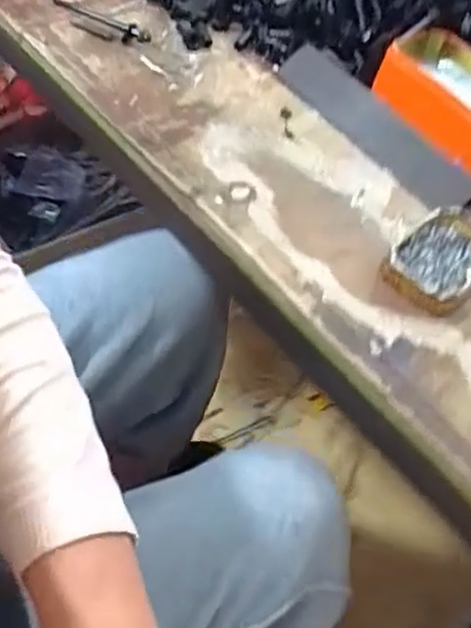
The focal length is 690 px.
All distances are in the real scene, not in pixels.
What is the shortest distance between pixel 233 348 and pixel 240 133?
715 mm

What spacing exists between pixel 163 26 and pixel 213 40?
0.171 ft

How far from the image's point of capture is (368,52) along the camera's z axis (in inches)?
26.58

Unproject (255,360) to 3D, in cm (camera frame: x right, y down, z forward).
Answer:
(3.1, 8.4, 128.0)

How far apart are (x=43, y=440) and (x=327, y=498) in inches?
9.36

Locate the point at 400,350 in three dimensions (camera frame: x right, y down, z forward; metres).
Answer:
(0.109, 0.025, 0.495)

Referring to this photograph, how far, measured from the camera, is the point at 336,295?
1.681 ft

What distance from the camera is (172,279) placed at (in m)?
0.534

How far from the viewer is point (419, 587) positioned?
1137 millimetres

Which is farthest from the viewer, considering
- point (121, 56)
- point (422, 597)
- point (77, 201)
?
point (77, 201)

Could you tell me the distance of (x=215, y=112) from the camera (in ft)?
2.012

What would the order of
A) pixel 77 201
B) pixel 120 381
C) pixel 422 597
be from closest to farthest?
pixel 120 381 → pixel 422 597 → pixel 77 201

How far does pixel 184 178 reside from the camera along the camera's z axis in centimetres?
55.2

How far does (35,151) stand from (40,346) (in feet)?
3.458

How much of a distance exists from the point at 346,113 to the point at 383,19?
4.17 inches

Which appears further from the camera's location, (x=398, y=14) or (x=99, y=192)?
(x=99, y=192)

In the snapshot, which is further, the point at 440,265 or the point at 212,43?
the point at 212,43

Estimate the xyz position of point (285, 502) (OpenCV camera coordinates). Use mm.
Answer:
(30, 122, 459)

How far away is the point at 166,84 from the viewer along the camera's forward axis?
2.067 ft

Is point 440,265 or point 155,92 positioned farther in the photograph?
point 155,92

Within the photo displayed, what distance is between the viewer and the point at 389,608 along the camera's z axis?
3.703 feet

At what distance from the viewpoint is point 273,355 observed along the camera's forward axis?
50.03 inches

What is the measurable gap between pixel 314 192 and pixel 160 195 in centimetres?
12.6
